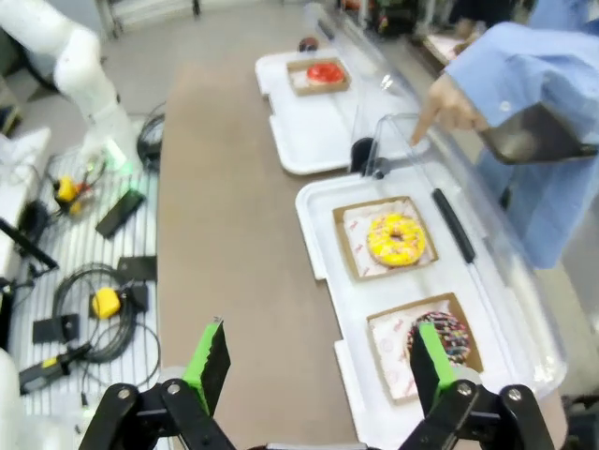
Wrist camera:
Compute the norm of the vector from the point at (562, 291) to the point at (147, 188).
A: 0.965 meters
B: 1.859 meters
Answer: B: 1.859 meters
In this image, which is closer: the point at (119, 243) or the point at (562, 291)?
A: the point at (562, 291)
B: the point at (119, 243)
Answer: B: the point at (119, 243)
What depth does the camera see the point at (425, 162) at?
A: 0.196 meters
B: 0.389 meters
Answer: B: 0.389 meters
How much distance separates the camera from the point at (344, 346)?
A: 0.888 meters
B: 1.800 meters
C: 0.439 meters
Answer: C: 0.439 meters
